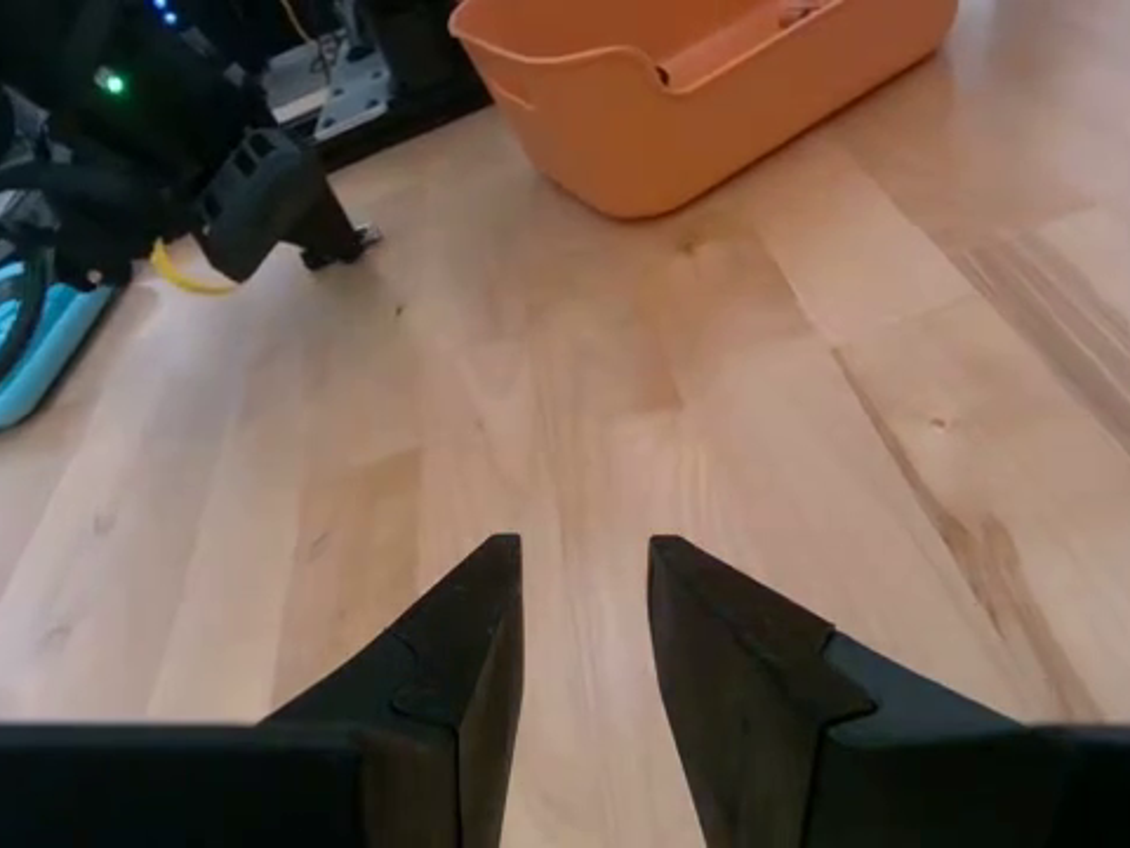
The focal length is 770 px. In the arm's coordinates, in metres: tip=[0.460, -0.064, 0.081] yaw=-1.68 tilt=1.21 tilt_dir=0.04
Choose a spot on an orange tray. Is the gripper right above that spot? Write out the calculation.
Orange tray: at (653, 90)
Going straight down, the gripper lands at: (721, 792)
Error right in the picture ≈ 0.028 m, after correcting for the viewing angle (in raw pixels, the point is left of the landing spot)
Error up in the picture ≈ 0.212 m
Picture right, in the arm's axes = (cos(yaw), sin(yaw)) = (cos(-1.68), sin(-1.68)) = (-0.109, -0.994)
Picture up, in the arm's axes = (-sin(yaw), cos(yaw)) = (0.994, -0.109)
Move = error right × picture right + error up × picture up = 0.028 × (-0.109, -0.994) + 0.212 × (0.994, -0.109) = (0.208, -0.051) m
Target = tip + move = (0.460, -0.064) + (0.208, -0.051) = (0.668, -0.115) m
Length of the move = √(0.208² + (-0.051)²) = 0.214 m
Lined up (within 0.02 m)? 0.214 ≥ 0.02, so no
